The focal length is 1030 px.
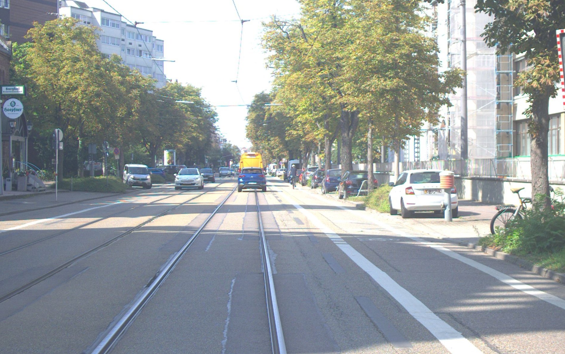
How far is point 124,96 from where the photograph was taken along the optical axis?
65052 millimetres

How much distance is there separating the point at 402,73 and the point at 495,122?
1397 inches

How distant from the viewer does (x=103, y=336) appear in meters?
9.16

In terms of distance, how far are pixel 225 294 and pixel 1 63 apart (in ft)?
155

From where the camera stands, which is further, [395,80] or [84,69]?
[84,69]

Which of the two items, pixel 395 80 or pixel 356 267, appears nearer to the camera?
pixel 356 267

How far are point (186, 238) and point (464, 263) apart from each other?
668 centimetres

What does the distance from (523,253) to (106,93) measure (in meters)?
51.0

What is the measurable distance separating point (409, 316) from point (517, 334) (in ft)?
4.37

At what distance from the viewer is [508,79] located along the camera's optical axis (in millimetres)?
70041

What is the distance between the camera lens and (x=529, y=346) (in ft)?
28.8

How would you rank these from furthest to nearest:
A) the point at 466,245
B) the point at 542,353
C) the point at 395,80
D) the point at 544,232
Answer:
1. the point at 395,80
2. the point at 466,245
3. the point at 544,232
4. the point at 542,353

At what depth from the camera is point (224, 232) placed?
2307cm

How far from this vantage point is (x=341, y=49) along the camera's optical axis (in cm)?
4593

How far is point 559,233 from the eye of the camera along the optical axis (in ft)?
53.5

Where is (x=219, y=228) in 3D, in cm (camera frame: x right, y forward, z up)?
(-149, 2446, -122)

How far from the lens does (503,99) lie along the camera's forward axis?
70044 mm

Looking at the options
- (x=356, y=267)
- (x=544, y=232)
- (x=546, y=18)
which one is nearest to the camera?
(x=356, y=267)

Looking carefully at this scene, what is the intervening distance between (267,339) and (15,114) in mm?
46544

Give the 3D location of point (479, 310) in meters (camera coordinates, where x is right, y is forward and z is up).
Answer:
(2.12, 11.05, -1.43)

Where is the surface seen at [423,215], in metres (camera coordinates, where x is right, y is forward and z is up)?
(4.36, 31.69, -1.19)

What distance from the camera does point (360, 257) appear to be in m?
17.2

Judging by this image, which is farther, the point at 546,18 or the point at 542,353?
the point at 546,18
